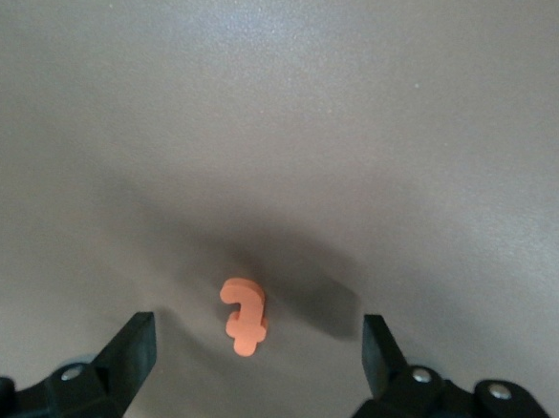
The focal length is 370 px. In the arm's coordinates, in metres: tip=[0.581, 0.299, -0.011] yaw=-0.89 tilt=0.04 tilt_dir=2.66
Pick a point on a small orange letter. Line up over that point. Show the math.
Small orange letter: pixel (247, 324)
Spot straight below the gripper: (262, 324)
Gap right in the picture ≈ -0.004 m
Gap up in the picture ≈ 0.007 m
Picture right, in the arm's axes = (cos(yaw), sin(yaw)) = (cos(-0.89), sin(-0.89)) = (0.629, -0.777)
Picture up, in the arm's axes = (-sin(yaw), cos(yaw)) = (0.777, 0.629)
Move = gap right · picture right + gap up · picture up = -0.004 · (0.629, -0.777) + 0.007 · (0.777, 0.629) = (0.003, 0.008) m
New position = tip + move = (0.581, 0.299) + (0.003, 0.008) = (0.584, 0.307) m
Distance to move = √(0.003² + 0.008²) = 0.009 m
Lined up to begin with (within 0.02 m)? 0.009 < 0.02, so yes
